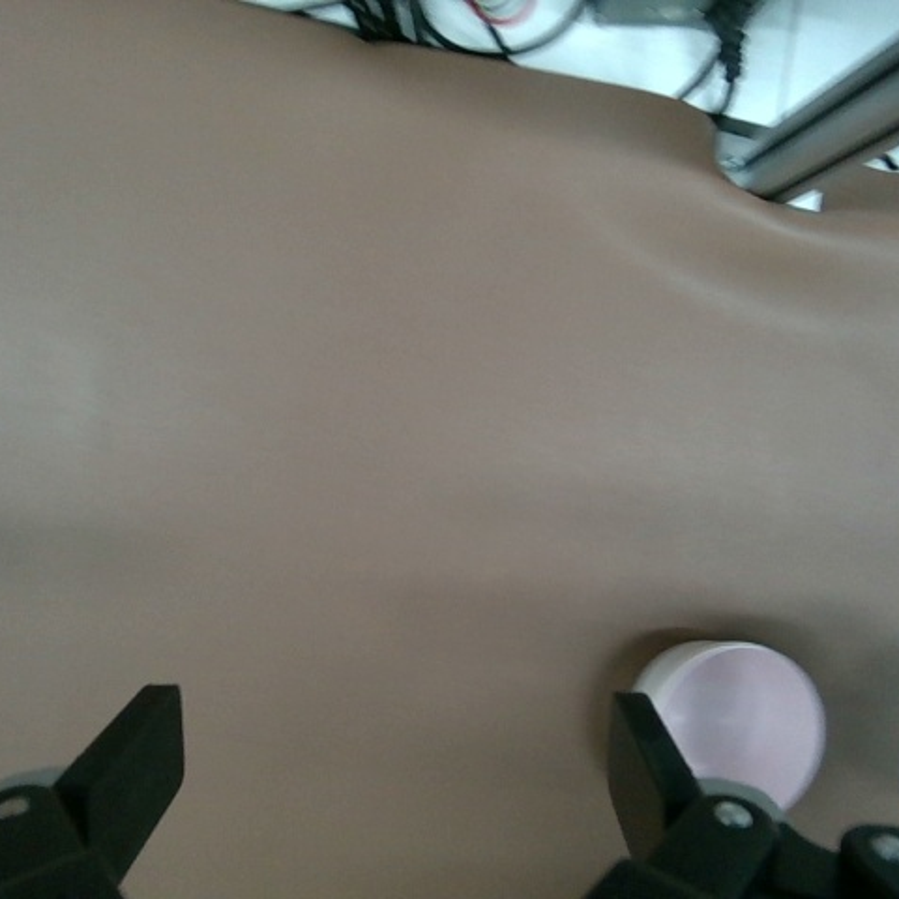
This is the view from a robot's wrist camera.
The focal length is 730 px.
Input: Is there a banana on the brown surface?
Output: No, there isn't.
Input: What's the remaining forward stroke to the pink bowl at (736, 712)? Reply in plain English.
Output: Depth-wise, along the approach, the pink bowl at (736, 712) lies in front of the fingers by 31.7 cm.
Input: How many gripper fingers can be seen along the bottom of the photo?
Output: There are two gripper fingers.
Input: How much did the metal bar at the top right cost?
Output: Can't tell from the photo.
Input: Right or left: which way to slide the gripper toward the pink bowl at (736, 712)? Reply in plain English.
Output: With the gripper as reference, the pink bowl at (736, 712) sits to the right.
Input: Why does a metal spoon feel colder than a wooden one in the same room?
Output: Metal conducts heat away from your hand faster than wood does.
